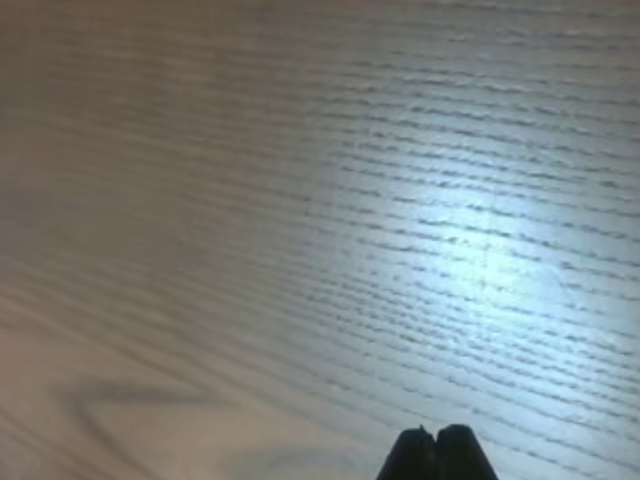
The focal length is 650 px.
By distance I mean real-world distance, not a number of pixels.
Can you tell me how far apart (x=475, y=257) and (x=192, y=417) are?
15.4cm

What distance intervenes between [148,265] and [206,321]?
0.096 feet

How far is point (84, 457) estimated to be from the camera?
33.8cm

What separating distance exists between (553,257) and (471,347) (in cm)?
4.0

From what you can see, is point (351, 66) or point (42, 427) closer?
point (351, 66)

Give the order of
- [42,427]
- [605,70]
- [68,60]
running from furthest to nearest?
[42,427]
[68,60]
[605,70]

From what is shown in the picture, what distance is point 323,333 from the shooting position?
21.2 centimetres

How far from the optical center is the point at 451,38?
149mm

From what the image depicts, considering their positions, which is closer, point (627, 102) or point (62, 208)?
point (627, 102)

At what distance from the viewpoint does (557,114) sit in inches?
5.58

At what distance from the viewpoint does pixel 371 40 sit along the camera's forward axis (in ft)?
0.53

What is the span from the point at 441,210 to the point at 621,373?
0.06 m

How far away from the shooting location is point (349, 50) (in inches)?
6.50

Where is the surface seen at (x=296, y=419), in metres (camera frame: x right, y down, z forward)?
(-0.008, 0.065, 0.238)

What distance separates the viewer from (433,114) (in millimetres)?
159

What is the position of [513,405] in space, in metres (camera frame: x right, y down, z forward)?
(0.056, 0.048, 0.182)

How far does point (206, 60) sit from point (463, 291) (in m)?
0.10

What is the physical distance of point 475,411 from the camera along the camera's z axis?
0.624 ft

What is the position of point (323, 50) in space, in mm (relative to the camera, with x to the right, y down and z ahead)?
(2, -49, 169)

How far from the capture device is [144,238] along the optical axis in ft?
0.79

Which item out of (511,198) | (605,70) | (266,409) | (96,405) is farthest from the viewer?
(96,405)

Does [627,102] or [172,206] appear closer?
[627,102]

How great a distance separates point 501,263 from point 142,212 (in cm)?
13.0
